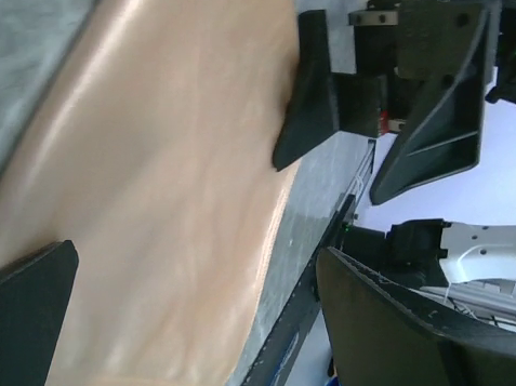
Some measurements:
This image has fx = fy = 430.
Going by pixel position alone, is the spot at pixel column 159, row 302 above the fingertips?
No.
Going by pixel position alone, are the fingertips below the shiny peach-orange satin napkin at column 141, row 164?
Yes.
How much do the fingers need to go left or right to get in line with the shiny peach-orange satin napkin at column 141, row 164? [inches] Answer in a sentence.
I need to move sideways to line up with the shiny peach-orange satin napkin at column 141, row 164, and the move is 1.0 inches left.
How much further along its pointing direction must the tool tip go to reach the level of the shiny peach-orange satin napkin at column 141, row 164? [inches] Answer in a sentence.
The forward distance from the fingertips along the tool axis to the shiny peach-orange satin napkin at column 141, row 164 is 1.8 inches.
